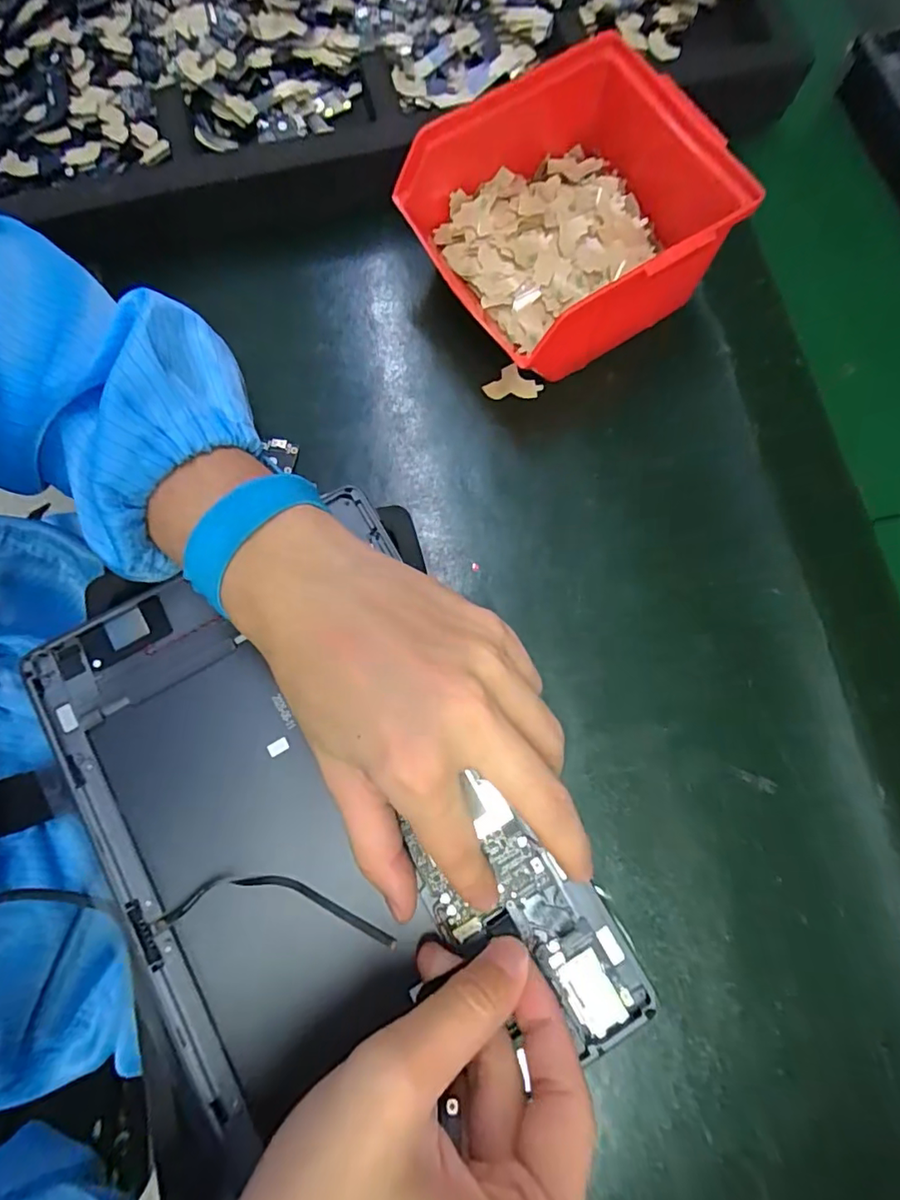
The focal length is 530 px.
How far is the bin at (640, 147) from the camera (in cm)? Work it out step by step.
Edges: (454, 296), (713, 123)
Physical span ≈ 16.1 cm
Span in pixels = √((713 − 454)² + (296 − 123)²) = 311 px
Distance = focal length × physical span ÷ span in pixels = 530 × 16.1 ÷ 311 = 27.4 cm
